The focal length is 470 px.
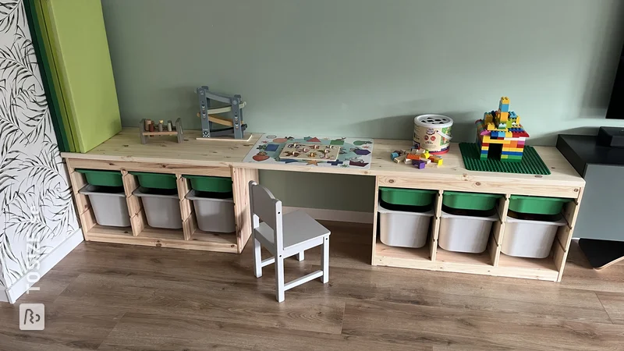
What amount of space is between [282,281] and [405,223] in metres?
0.68

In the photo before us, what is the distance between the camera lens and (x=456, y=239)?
7.64ft

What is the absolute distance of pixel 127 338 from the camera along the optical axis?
1.94m

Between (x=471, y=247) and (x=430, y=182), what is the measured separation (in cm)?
46

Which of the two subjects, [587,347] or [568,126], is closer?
[587,347]

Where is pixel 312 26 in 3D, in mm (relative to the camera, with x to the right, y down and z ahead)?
(2, -755, 2373)

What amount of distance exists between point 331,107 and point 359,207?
2.09ft

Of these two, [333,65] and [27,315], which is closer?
[27,315]

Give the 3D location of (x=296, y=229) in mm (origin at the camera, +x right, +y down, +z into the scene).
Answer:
(-71, 255, 2205)

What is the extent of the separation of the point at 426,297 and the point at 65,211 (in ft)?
6.27

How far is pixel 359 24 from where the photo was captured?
2338 mm

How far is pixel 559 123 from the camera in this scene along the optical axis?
7.86 ft

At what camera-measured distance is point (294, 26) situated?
7.84 ft

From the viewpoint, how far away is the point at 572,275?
7.61 ft

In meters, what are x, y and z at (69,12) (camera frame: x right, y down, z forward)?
(-1.14, -0.77, 2.21)

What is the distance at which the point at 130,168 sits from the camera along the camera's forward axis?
2406 mm

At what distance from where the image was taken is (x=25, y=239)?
2.22 metres

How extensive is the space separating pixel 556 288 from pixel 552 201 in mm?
436

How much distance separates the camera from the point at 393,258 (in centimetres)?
237

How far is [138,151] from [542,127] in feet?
6.84
